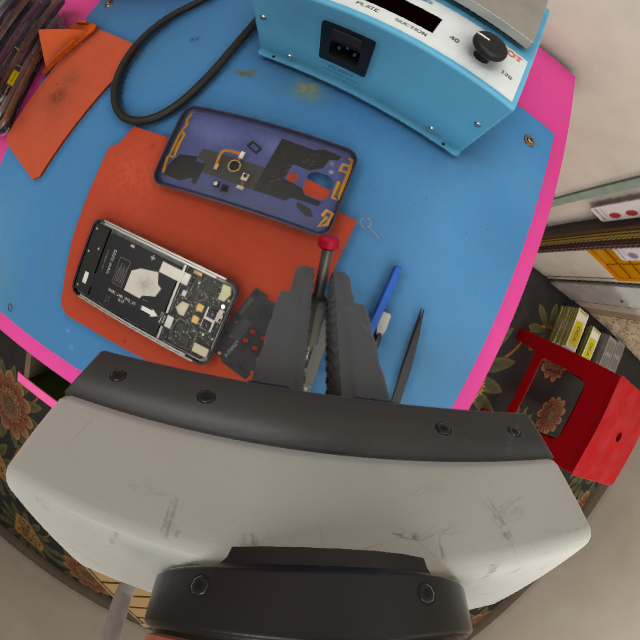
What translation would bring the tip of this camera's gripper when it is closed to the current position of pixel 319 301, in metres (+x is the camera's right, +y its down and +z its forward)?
(0.000, 0.010, -0.004)

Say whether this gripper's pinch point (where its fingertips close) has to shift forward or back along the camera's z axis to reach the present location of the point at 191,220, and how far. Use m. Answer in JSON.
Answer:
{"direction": "forward", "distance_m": 0.045}

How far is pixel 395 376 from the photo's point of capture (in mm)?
282

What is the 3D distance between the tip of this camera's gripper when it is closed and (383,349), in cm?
10.2

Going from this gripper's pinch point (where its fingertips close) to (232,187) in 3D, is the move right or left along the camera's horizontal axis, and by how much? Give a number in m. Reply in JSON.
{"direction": "left", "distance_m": 0.073}

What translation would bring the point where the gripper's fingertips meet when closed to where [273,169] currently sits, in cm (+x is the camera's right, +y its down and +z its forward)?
(-3.9, -10.4, 4.2)

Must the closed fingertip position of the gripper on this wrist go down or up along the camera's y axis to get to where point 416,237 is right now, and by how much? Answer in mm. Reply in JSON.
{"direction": "up", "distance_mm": 50}

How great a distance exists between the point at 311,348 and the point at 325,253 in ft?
0.224

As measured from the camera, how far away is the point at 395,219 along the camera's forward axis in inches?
10.42

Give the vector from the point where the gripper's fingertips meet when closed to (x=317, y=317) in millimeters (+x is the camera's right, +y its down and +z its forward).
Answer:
(-2, 20, 2)

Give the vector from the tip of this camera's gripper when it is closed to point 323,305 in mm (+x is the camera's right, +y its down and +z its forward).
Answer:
(2, 12, -1)

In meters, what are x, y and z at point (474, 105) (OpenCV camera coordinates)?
(0.111, -0.154, 0.180)

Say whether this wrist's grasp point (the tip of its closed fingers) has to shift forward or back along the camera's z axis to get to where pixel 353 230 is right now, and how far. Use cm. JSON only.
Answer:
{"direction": "forward", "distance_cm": 5.7}

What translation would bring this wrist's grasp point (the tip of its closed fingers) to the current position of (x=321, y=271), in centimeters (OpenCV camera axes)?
(0.1, -0.8, -1.1)

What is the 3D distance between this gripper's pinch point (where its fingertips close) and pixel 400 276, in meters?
0.095

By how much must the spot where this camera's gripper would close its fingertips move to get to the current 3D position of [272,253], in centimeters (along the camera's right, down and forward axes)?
(-3.9, -3.3, 5.2)

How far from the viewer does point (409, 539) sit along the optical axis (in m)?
0.046

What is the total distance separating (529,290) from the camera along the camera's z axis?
1.062 m
